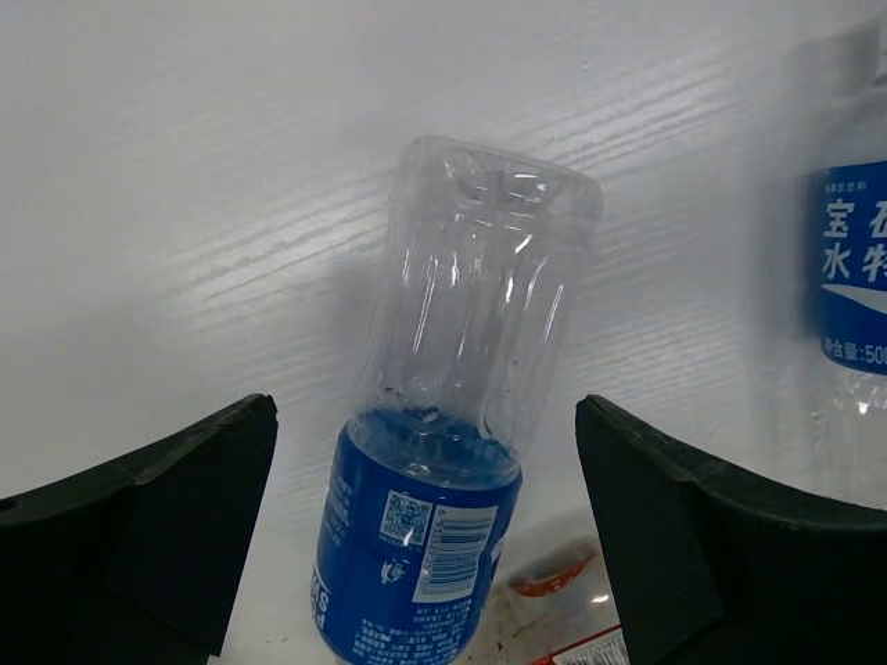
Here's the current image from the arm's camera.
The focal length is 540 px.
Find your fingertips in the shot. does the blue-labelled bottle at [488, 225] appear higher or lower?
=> higher
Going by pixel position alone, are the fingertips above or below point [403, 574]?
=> above
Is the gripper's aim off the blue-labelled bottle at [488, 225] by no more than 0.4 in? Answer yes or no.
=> no
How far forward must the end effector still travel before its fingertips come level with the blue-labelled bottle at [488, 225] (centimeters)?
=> 7.7
